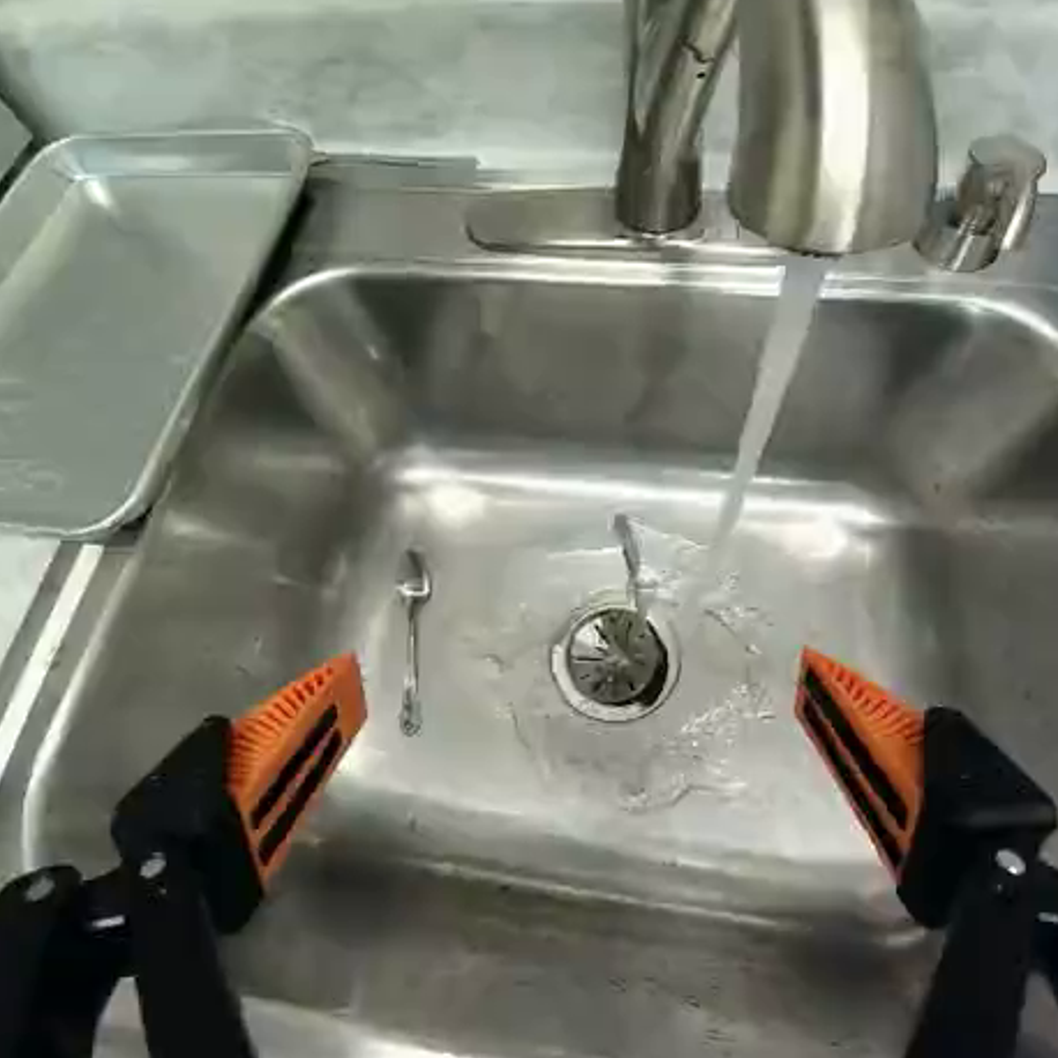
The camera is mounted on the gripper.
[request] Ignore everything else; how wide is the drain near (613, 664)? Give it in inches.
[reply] 4.2in
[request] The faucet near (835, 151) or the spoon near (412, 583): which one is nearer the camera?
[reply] the faucet
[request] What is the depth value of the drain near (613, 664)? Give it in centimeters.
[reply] 48.5cm
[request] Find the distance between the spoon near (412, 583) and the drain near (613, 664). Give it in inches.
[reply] 7.7in
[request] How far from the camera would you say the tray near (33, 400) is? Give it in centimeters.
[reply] 34.7cm
